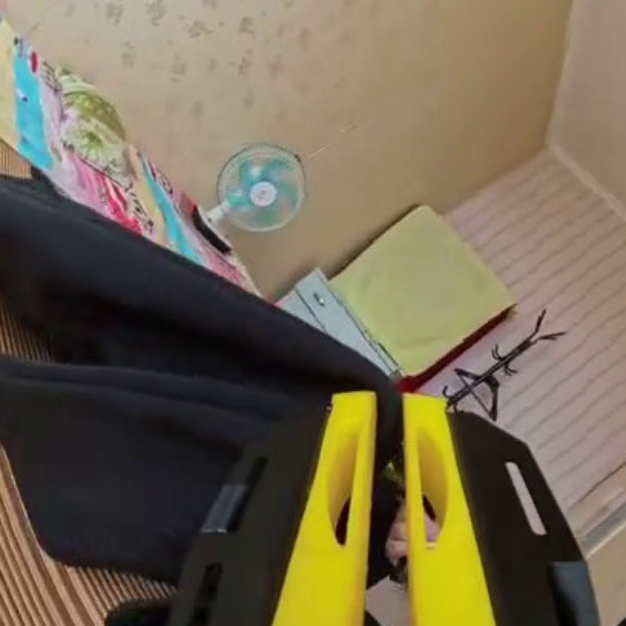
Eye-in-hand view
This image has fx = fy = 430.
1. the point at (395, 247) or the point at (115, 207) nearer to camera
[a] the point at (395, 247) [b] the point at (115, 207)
b
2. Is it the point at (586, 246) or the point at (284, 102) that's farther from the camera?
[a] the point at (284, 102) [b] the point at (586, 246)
b
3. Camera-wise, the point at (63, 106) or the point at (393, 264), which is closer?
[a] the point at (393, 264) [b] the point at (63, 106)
b
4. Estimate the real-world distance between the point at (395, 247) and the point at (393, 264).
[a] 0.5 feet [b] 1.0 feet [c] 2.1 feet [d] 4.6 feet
a
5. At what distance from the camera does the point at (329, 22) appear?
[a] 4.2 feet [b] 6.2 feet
b
